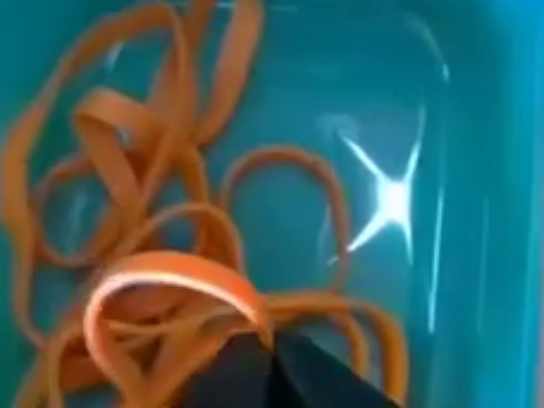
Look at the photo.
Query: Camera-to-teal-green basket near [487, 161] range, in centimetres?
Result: Approximately 15.2 centimeters.
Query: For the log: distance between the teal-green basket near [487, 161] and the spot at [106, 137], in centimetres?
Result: That's roughly 7.4 centimeters.
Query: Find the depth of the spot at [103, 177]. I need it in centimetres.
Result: About 15.6 centimeters from the camera.
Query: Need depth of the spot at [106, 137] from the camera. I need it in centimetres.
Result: Looks like 15.2 centimeters.
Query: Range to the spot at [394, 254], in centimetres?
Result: 16.0 centimeters.
